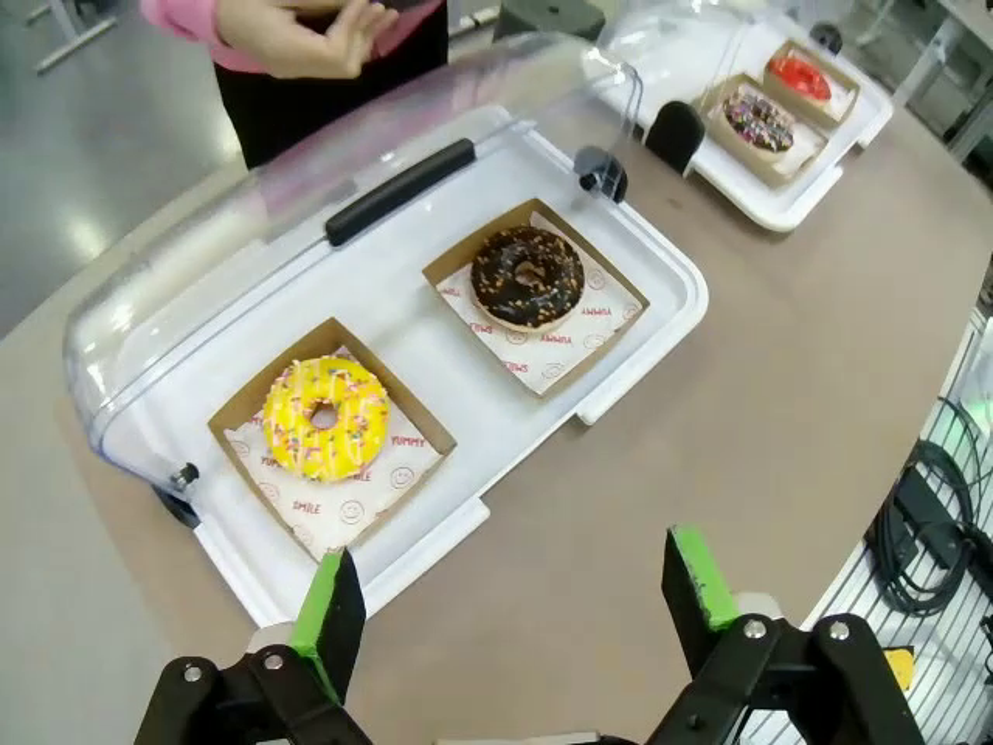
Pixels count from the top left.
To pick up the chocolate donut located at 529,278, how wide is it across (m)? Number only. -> 0.090
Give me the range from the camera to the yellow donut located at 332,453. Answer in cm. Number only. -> 38.1
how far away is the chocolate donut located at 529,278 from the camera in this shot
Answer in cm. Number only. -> 46.1
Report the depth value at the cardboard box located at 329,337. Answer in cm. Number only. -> 42.7
